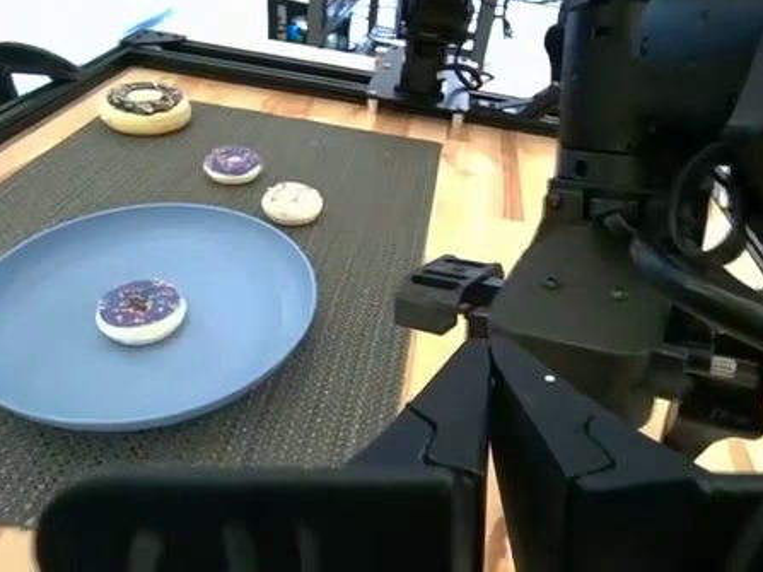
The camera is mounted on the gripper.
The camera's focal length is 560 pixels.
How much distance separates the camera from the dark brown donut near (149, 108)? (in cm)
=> 59.0
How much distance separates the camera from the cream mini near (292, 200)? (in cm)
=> 50.3
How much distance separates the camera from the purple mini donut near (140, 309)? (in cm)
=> 35.6
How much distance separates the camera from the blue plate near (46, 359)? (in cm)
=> 32.9
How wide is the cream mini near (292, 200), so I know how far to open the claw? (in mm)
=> 54
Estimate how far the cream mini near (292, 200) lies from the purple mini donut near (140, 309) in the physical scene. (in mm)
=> 183
